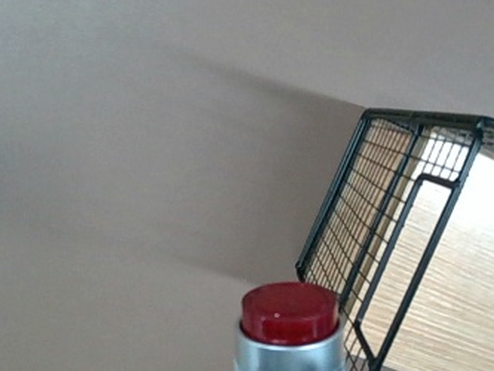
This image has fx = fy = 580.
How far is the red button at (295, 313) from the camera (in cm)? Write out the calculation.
True size: about 2.3 cm
Edge pixels: (242, 313), (337, 313)
Size in pixels = 337 - 242 = 95 px
Depth = focal length * true size / size in pixels = 580 * 2.3 / 95 = 14.0 cm
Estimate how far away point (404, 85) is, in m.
0.497
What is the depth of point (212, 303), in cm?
51.5
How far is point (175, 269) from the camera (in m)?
0.504
